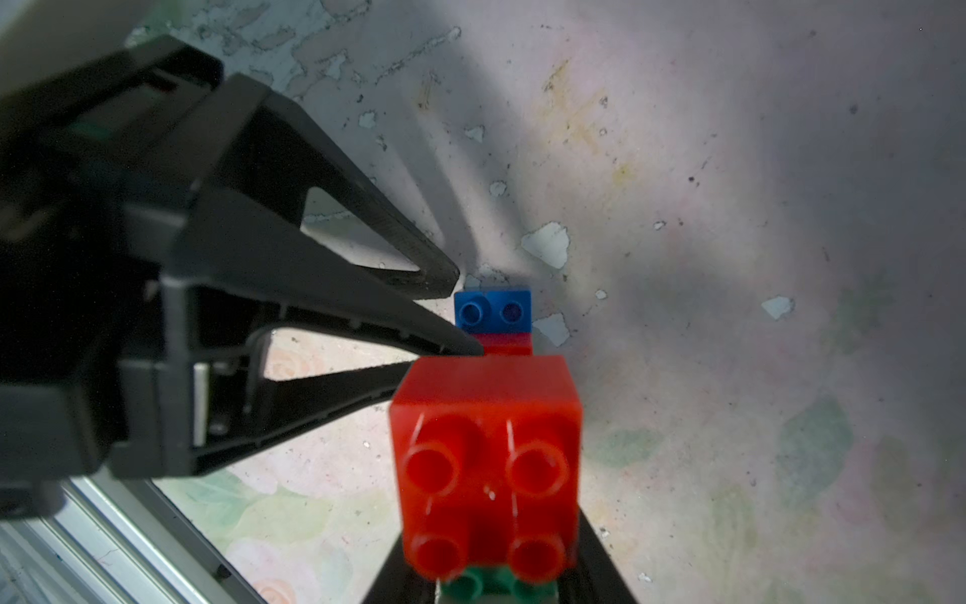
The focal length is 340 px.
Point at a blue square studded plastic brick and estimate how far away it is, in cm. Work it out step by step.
Location: (491, 311)
Opposite edges: (455, 311), (531, 311)
Size in the image = 531 - 455 = 76 px
True size ≈ 3.0 cm
Depth = focal length · true size / size in the image = 340 · 3.0 / 76 = 13.4 cm
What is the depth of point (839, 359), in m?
0.146
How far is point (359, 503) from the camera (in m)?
0.180
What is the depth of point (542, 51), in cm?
14.0
